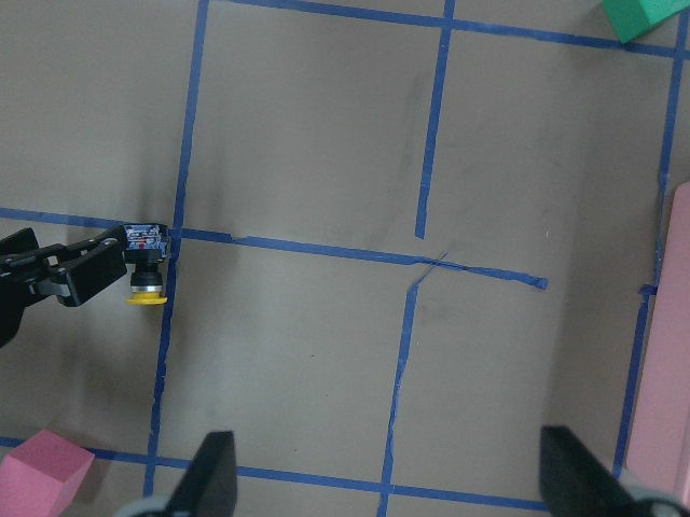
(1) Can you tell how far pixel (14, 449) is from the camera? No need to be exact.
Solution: Pixel (14, 449) sits about 0.46 metres away.
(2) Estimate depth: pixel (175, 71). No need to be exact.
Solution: That's 0.50 metres.
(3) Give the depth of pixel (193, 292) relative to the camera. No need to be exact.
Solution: Roughly 0.51 metres.
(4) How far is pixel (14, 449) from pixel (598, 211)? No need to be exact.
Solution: Just about 0.61 metres.
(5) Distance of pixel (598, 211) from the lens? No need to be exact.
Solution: Close to 0.50 metres.
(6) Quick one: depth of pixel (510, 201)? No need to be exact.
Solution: The camera is 0.50 metres from pixel (510, 201).
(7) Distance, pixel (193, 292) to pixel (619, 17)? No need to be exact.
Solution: The distance is about 0.50 metres.
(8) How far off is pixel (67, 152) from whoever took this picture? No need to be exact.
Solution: 0.50 metres, roughly.
